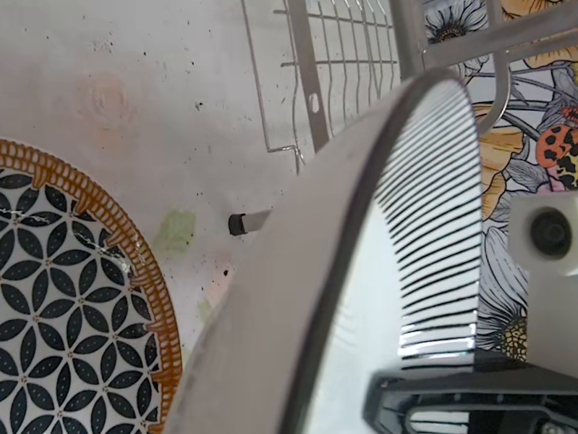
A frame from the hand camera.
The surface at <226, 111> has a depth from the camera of 15.7 in.
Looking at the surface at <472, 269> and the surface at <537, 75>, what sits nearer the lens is the surface at <472, 269>.
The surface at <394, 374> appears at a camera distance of 8.1 in.
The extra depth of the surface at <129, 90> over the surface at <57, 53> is 1.9 in.
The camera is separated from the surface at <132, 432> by 9.3 in.
